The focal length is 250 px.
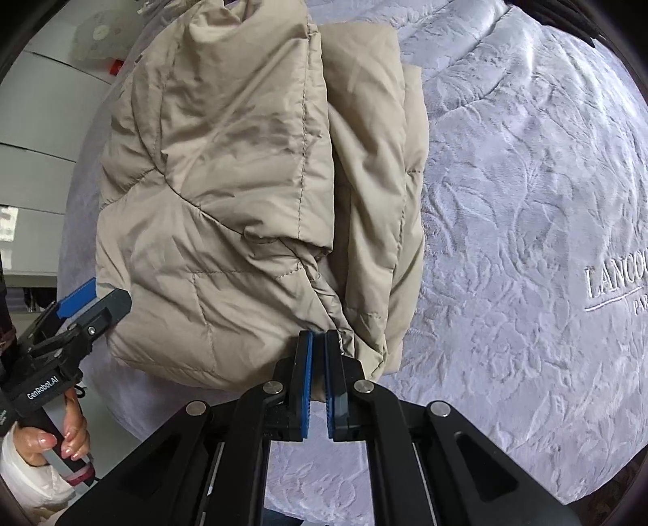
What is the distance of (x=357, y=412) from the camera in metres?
0.067

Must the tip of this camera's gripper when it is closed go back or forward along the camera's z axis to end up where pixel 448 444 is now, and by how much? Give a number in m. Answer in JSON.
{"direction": "back", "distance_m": 0.086}

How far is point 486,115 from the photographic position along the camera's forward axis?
201 millimetres

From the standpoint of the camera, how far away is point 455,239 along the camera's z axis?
213mm

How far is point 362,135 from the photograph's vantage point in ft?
0.421

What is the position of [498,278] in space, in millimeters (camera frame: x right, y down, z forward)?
(174, 6, 195)

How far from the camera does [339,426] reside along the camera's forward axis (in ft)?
0.200

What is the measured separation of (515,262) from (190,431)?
27.2cm

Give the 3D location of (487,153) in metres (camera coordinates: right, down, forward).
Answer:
(0.185, -0.131, 0.203)

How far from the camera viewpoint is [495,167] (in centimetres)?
20.0

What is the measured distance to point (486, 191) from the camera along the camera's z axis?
8.02 inches

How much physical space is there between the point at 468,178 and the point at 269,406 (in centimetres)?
26.3

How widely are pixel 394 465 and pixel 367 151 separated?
144mm

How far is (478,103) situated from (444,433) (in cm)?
33.6

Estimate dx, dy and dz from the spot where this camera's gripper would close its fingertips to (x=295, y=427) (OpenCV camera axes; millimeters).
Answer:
(-8, 7, -69)

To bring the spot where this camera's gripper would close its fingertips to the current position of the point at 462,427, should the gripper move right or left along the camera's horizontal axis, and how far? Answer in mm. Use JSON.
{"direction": "right", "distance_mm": 37}

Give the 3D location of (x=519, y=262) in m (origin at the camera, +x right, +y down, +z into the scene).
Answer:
(0.198, -0.009, 0.187)

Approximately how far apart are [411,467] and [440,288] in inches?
7.93

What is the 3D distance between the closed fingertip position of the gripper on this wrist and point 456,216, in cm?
18.4

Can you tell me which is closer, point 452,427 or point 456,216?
point 452,427

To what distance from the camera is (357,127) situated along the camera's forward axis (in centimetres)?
12.8

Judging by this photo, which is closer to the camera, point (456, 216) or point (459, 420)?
point (459, 420)

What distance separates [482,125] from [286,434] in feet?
1.076

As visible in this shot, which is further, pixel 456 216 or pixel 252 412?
pixel 456 216

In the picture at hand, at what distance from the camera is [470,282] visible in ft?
0.673
